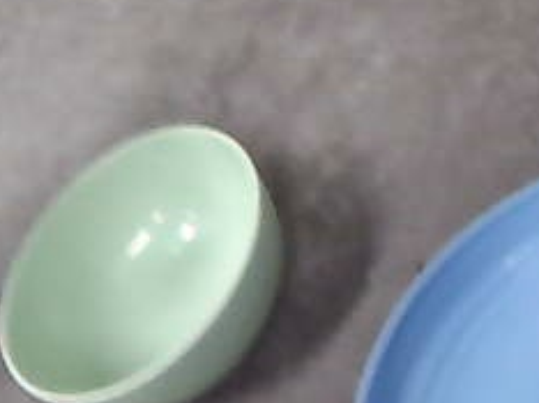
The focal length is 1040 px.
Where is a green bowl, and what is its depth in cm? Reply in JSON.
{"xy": [141, 279], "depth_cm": 49.7}
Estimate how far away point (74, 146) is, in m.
0.595
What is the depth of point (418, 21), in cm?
48.9
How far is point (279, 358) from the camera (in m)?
0.430
